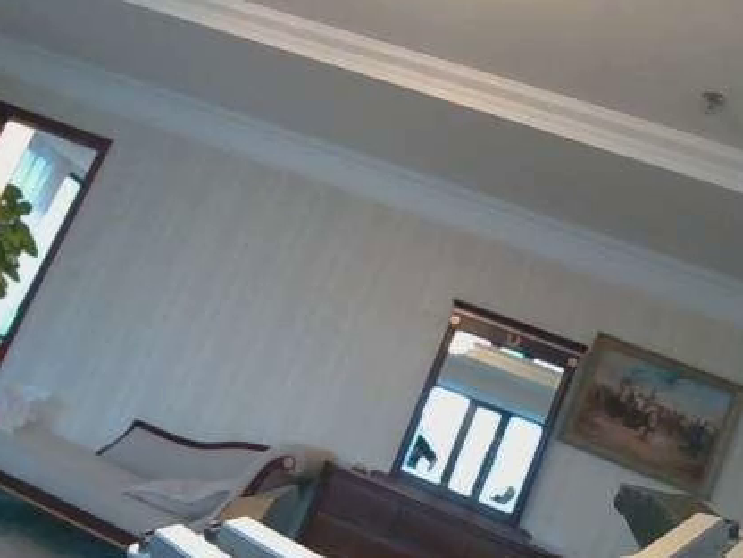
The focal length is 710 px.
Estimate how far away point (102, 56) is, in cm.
403.5
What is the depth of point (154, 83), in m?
4.124
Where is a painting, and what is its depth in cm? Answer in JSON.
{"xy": [651, 410], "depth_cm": 357.2}
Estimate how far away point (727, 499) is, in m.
3.444
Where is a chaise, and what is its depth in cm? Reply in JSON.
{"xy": [79, 473], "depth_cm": 311.7}
